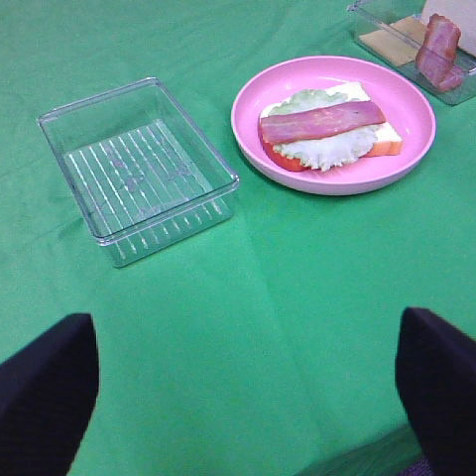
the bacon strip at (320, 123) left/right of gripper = right
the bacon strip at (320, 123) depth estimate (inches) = 19.8
